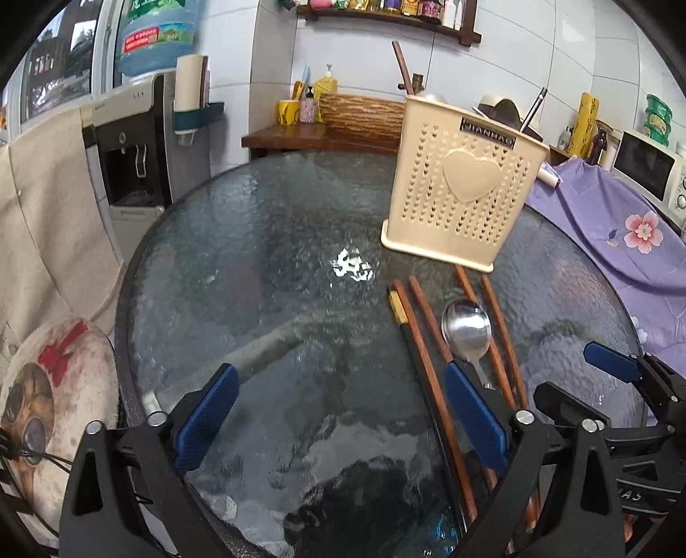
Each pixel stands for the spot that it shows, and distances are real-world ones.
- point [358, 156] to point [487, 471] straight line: 60.8 cm.
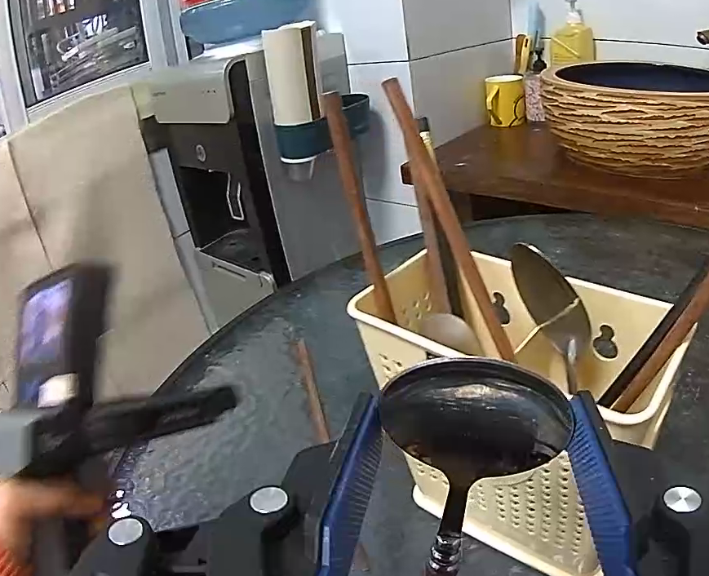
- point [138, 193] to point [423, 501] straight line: 97.7 cm.
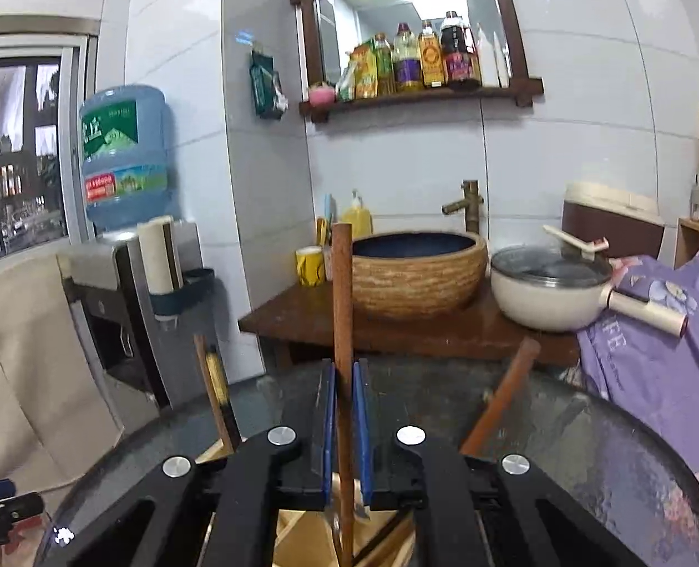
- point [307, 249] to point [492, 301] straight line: 58.5 cm.
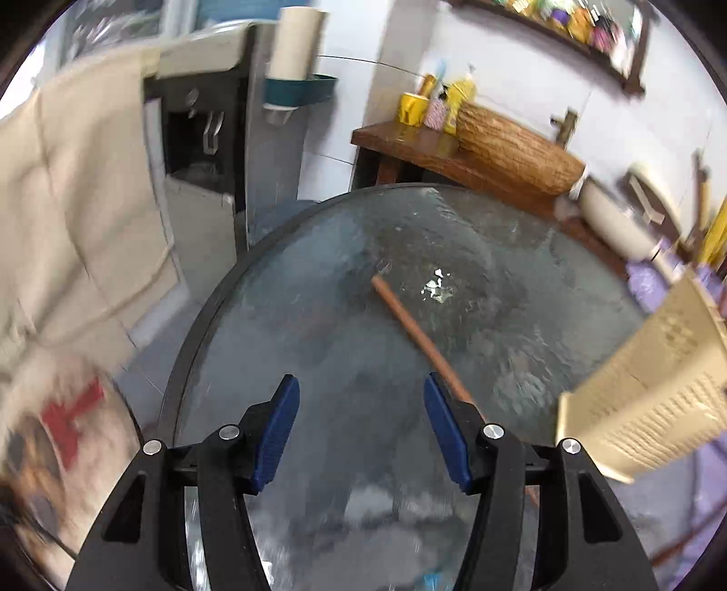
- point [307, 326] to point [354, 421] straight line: 7.5 cm.
